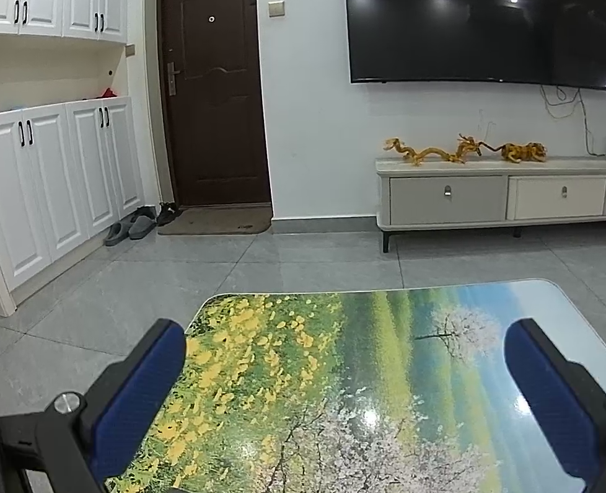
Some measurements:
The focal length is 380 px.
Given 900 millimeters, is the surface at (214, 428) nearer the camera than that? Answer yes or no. yes
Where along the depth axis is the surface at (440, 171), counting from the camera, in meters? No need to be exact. The surface at (440, 171) sits about 1.64 meters away.
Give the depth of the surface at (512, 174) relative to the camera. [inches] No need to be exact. It's about 63 inches away.
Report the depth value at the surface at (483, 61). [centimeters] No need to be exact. I'd estimate 160 centimeters.
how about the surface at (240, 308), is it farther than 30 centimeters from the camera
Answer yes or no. yes
